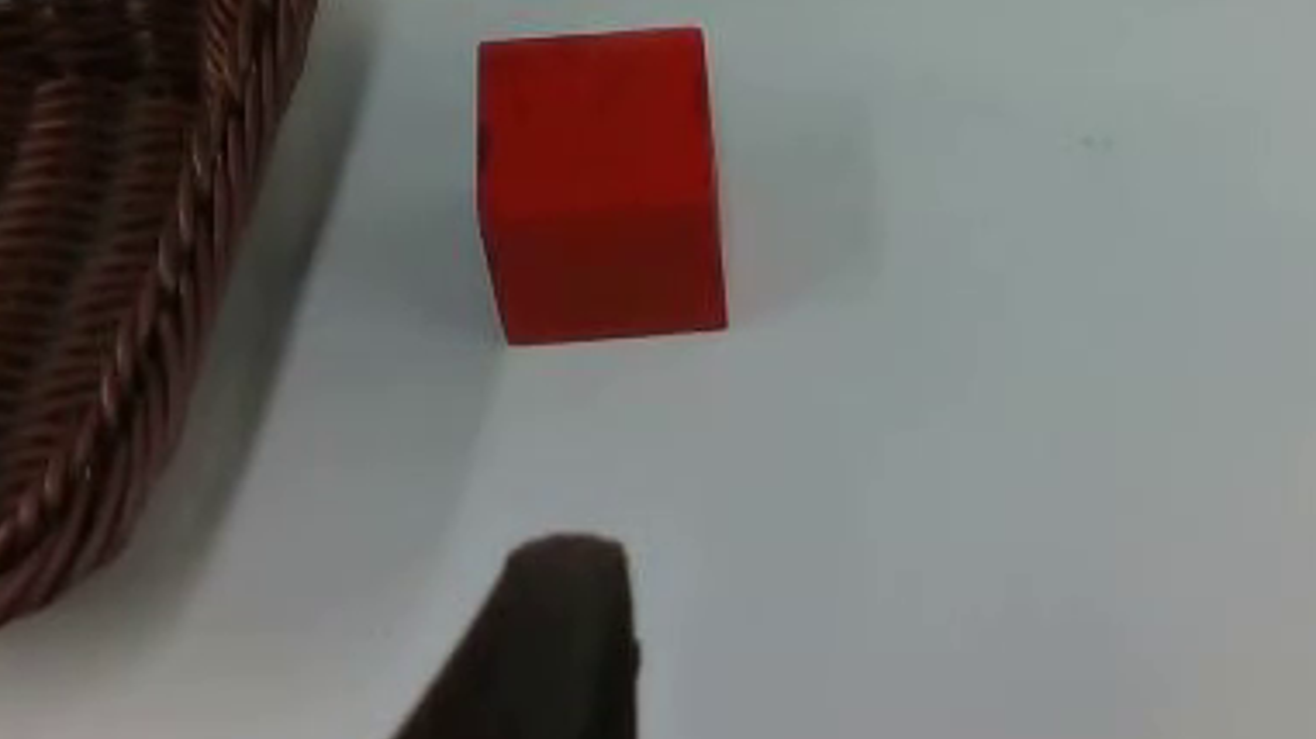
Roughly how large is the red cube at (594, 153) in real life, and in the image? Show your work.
Actual span ≈ 6.6 cm
Edges: (585, 35), (608, 335)
Apparent span = √((608 - 585)² + (335 - 35)²) = 301 px
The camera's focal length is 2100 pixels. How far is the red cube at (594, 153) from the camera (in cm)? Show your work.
Depth = focal length × actual span / apparent span = 2100 × 6.6 / 301 = 46.0 cm
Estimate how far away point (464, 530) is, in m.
0.438
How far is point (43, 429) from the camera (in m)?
0.443
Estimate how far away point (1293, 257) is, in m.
0.471
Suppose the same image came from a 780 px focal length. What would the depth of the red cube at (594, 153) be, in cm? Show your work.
Depth = focal length × actual span / apparent span = 780 × 6.6 / 301 = 17.1 cm
